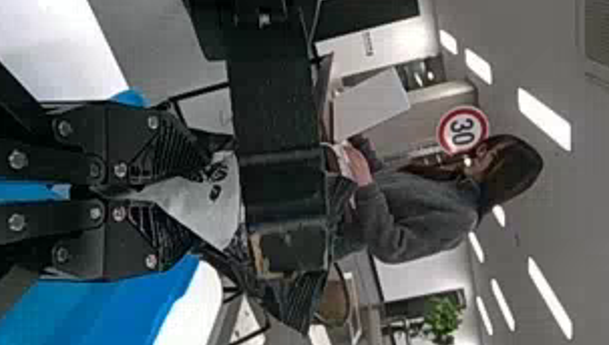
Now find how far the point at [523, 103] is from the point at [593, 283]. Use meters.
2.00 metres
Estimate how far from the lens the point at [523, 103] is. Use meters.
4.62 metres
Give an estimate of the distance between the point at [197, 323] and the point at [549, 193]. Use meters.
4.75 metres
